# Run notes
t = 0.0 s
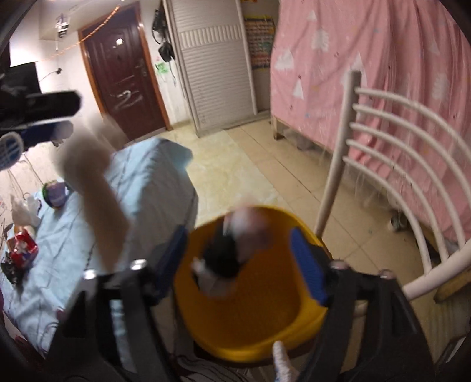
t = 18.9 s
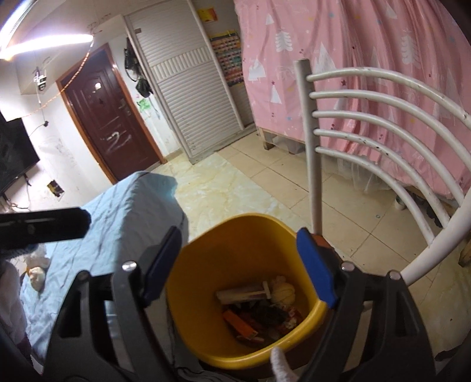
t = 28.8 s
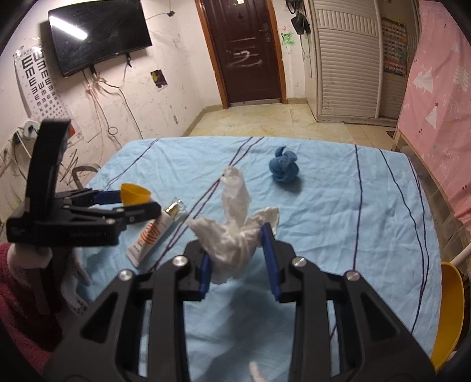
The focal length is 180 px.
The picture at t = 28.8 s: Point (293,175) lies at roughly 0.19 m from the camera.
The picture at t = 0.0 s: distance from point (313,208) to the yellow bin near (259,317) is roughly 0.87 m
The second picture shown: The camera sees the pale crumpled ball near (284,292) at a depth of 0.33 m.
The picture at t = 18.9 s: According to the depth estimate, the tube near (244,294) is 0.35 m from the camera.
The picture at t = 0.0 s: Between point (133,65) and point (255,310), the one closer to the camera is point (255,310).
